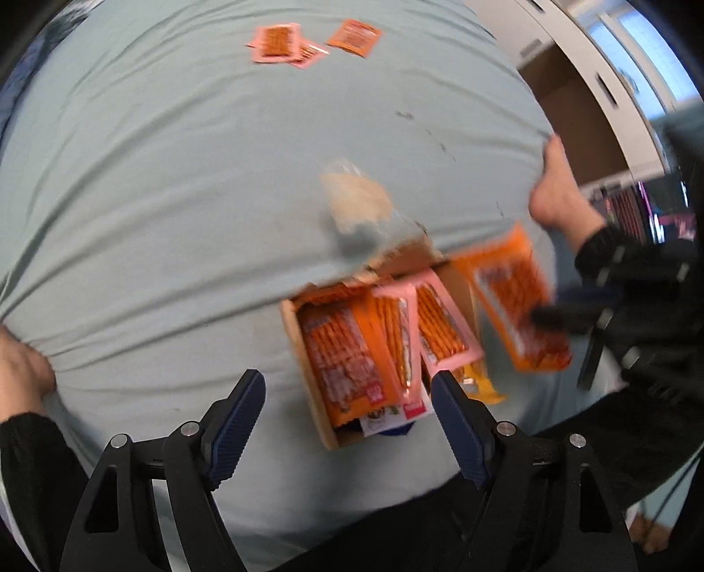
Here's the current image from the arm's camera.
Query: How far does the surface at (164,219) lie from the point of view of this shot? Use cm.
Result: Approximately 22.3 cm.
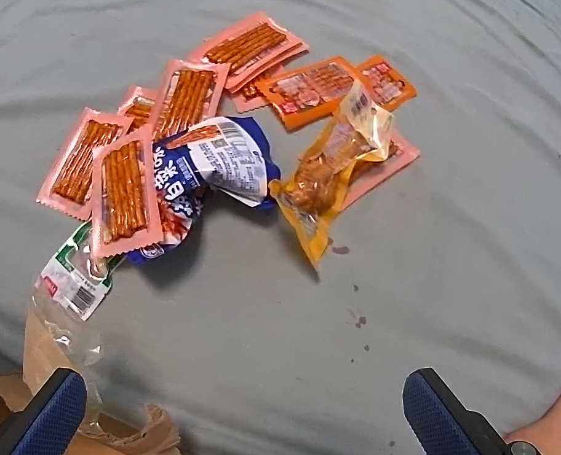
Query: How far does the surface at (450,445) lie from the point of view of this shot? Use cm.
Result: Approximately 7.5 cm.
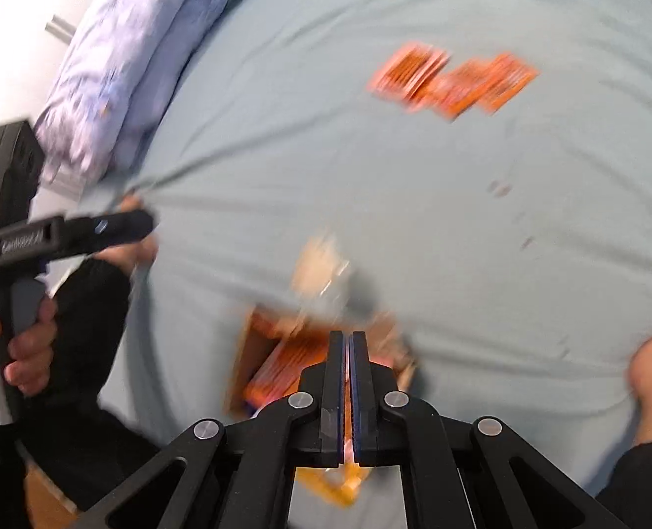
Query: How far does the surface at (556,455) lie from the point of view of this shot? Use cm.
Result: Approximately 18.4 cm.
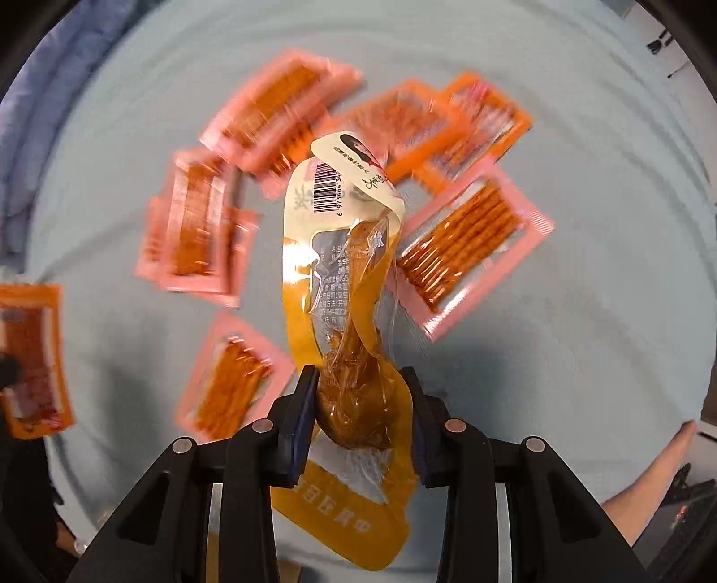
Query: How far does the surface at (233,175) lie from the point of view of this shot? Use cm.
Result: Approximately 14.2 cm.
